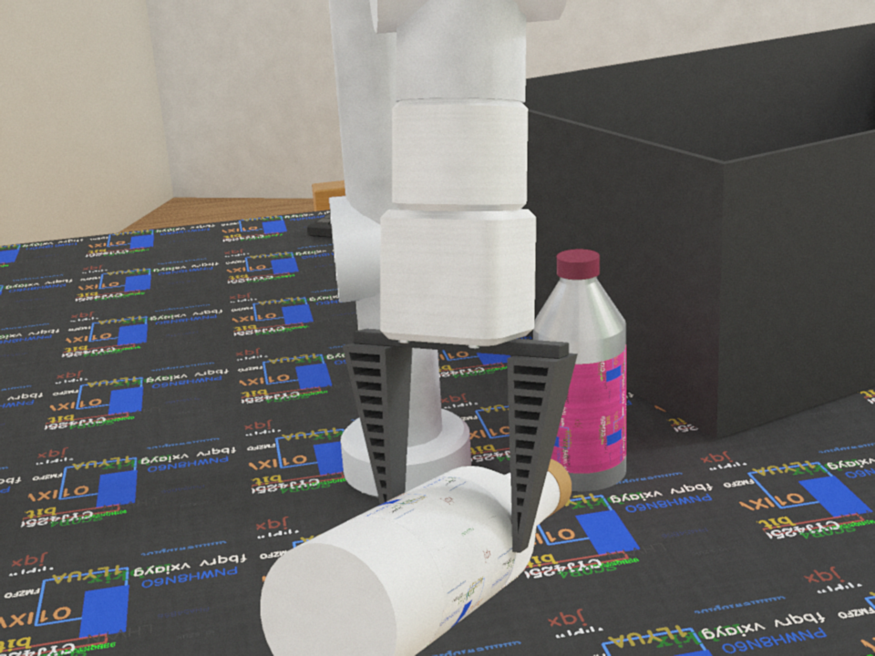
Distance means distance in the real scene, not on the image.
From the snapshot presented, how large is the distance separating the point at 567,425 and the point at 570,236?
0.249 m

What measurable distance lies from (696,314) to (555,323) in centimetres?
14.2

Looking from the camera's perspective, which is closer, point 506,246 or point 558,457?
point 506,246

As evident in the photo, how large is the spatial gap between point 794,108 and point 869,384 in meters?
0.505

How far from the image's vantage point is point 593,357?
860 mm

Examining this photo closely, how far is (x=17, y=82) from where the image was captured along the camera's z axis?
3.852 metres

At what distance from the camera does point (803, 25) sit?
414.0 cm

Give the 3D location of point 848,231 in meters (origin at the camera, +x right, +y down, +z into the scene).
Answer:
(0.323, -0.076, 0.961)

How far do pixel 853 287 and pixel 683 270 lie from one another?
5.87 inches

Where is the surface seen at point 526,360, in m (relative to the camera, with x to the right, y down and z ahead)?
(0.038, 0.014, 0.525)

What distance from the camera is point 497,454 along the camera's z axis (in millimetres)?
961

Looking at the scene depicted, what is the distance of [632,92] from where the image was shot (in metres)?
1.309

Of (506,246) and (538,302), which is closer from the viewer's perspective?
(506,246)

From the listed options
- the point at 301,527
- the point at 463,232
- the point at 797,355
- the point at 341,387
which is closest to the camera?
the point at 463,232

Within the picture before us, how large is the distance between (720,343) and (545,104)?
0.423 metres

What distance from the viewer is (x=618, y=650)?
2.359ft

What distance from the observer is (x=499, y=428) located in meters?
1.003

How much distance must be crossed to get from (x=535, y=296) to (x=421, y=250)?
0.634 meters

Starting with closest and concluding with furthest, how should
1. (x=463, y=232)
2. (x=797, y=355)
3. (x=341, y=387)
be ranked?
(x=463, y=232), (x=797, y=355), (x=341, y=387)

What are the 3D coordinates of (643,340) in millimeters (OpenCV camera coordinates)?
(171, 10, 1014)

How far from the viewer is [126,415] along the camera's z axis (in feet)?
3.514

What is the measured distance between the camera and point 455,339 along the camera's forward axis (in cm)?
52.6
